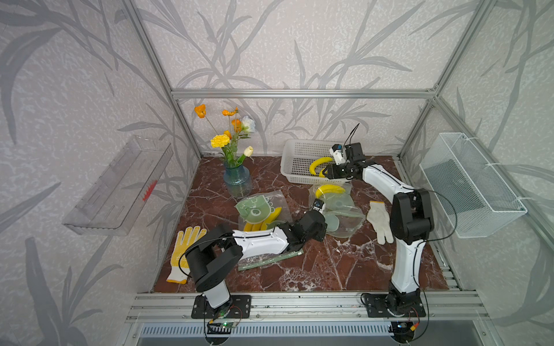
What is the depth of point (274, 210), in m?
0.952
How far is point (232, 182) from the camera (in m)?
0.966
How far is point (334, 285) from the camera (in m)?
0.801
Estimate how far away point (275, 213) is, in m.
0.960
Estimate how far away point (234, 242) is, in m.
0.484
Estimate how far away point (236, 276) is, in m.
0.822
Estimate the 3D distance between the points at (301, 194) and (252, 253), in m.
0.565
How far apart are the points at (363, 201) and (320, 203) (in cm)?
36.5
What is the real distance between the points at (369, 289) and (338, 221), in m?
0.274
